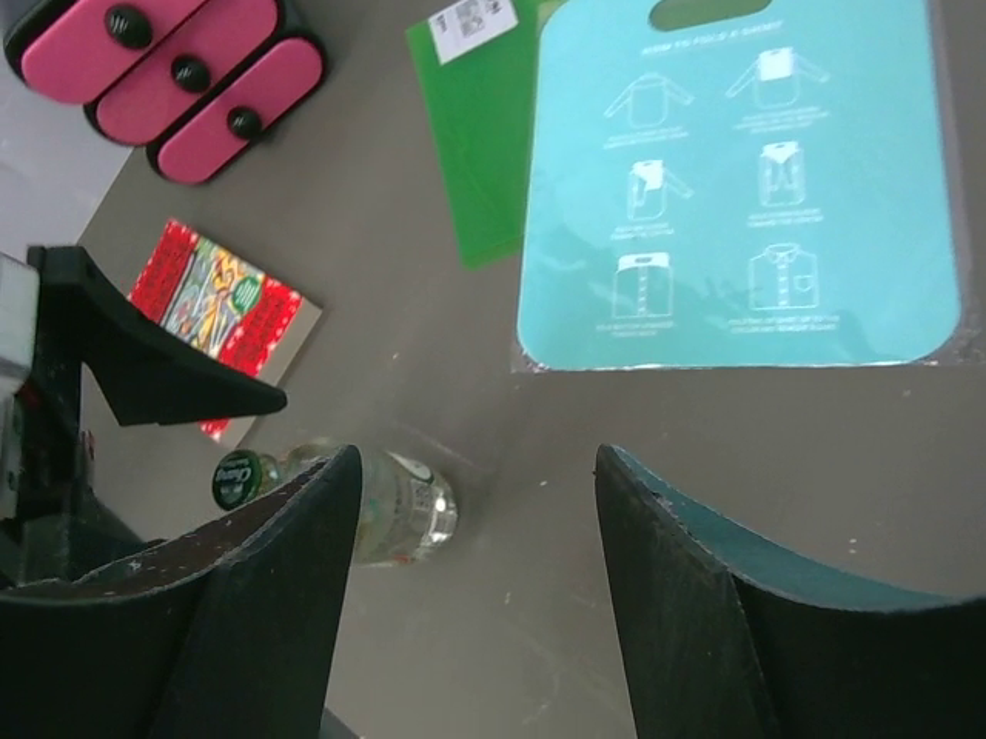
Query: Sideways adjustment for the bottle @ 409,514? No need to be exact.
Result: 0.04 meters to the left
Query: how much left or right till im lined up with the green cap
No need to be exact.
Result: 0.10 meters to the left
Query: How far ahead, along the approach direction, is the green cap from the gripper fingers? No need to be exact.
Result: 0.05 meters
